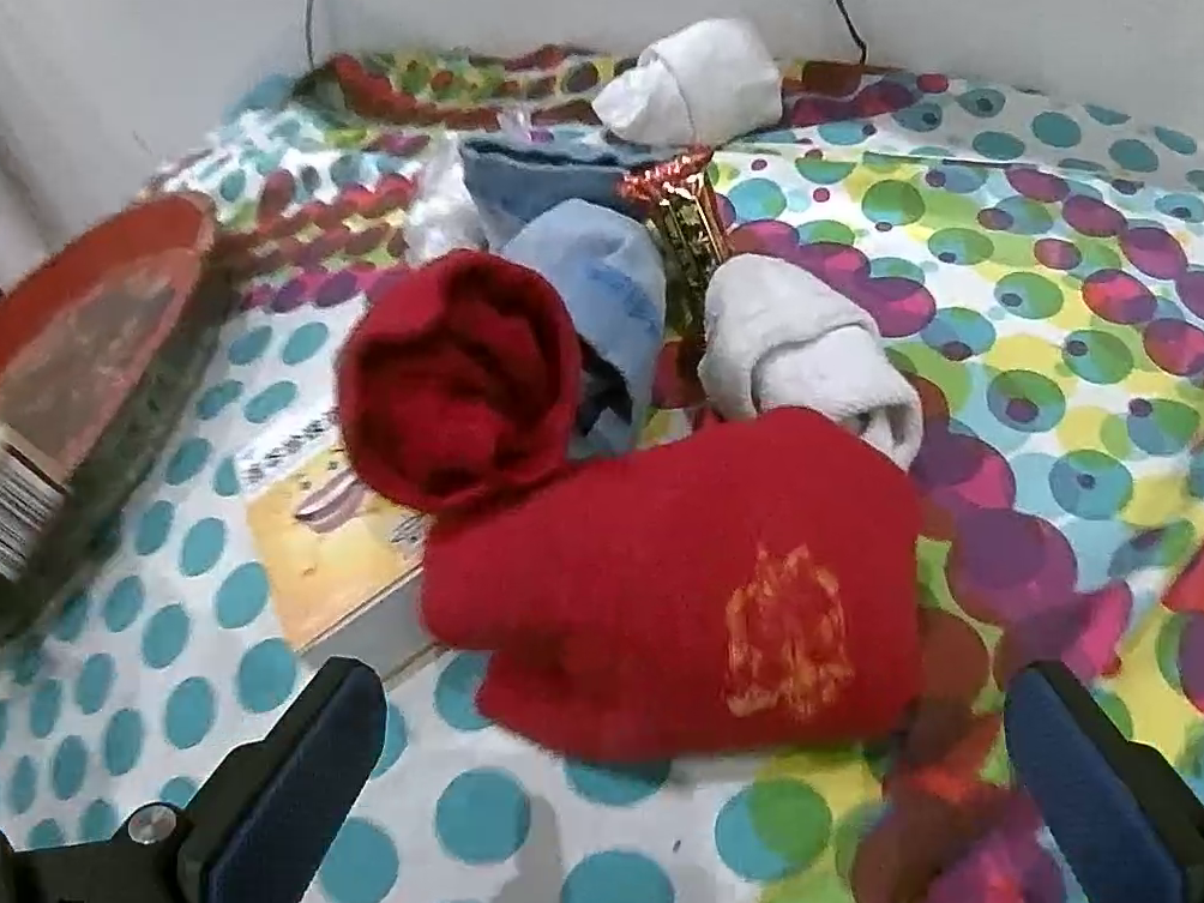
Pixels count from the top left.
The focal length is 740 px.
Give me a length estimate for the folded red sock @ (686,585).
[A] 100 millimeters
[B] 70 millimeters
A
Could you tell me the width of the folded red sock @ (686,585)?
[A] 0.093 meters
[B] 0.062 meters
B
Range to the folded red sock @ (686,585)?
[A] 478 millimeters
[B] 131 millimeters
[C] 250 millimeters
B
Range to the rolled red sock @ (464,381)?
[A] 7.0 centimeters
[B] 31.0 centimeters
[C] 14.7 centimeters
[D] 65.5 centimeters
C
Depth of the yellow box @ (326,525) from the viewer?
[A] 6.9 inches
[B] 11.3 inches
A
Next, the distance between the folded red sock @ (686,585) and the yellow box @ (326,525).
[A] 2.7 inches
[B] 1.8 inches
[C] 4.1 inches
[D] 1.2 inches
C
